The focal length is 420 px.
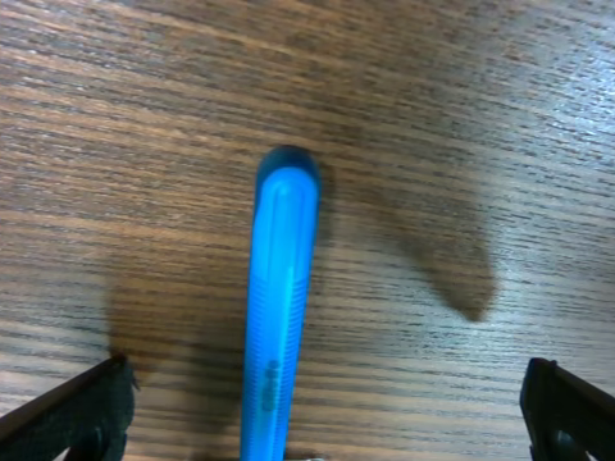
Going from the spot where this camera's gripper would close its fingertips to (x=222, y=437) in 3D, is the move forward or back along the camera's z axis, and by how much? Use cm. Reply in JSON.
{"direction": "forward", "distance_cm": 2.3}

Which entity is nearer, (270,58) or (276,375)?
(270,58)

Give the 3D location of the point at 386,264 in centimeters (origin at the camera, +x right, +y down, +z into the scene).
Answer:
(1.6, 0.7, 8.6)

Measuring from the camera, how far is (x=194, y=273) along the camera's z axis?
0.272 feet

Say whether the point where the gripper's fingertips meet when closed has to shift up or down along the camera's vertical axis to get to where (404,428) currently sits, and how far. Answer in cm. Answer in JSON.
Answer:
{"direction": "down", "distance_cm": 2.6}

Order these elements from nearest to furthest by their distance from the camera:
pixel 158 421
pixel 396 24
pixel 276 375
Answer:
pixel 396 24 < pixel 276 375 < pixel 158 421

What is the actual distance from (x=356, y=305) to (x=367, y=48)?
5.4cm

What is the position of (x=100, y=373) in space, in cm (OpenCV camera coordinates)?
(-4.2, 2.9, 8.6)

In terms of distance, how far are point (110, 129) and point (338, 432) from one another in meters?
0.102

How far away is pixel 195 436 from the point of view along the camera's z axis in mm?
116

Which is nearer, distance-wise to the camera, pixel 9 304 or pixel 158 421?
pixel 9 304

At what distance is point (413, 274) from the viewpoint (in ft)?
0.289

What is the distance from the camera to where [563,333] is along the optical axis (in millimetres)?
104

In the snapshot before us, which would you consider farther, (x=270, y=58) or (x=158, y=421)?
(x=158, y=421)

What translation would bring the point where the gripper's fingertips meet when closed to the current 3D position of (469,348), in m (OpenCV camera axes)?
(0.038, -0.004, 0.010)

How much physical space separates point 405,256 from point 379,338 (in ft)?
0.082

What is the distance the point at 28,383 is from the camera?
9.8 centimetres

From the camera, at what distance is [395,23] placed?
60 millimetres

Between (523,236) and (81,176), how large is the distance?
8.4cm

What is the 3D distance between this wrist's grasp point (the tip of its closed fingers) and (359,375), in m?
0.016

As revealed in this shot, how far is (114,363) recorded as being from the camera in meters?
0.091

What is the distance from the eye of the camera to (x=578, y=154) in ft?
0.243

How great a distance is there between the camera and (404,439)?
5.04 inches

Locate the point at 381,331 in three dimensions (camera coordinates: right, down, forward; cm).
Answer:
(1.8, 2.4, 9.8)

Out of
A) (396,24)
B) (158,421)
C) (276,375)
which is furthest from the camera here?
(158,421)

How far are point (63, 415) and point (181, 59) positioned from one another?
63 millimetres

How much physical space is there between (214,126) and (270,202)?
15 mm
